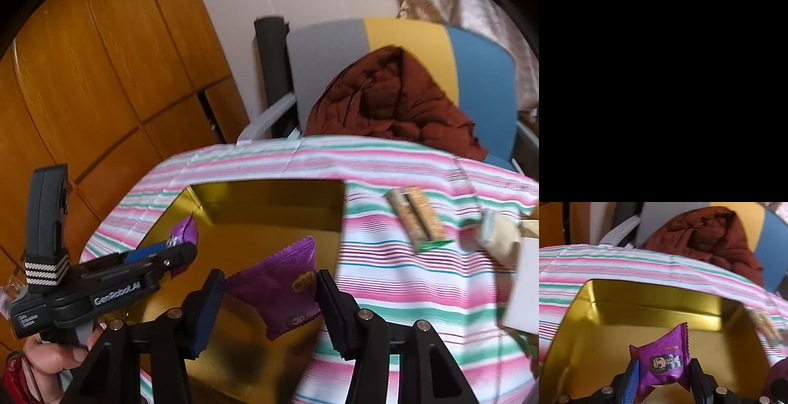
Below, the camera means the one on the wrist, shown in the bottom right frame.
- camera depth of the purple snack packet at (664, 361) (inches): 4.1
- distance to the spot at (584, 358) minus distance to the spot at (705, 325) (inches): -3.4
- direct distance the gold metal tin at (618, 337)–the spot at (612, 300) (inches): 2.7
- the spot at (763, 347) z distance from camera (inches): 7.0
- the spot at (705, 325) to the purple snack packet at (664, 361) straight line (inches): 6.7
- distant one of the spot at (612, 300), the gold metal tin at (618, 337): spot at (612, 300)
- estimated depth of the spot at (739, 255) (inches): 27.1
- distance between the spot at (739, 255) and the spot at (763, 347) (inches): 25.7
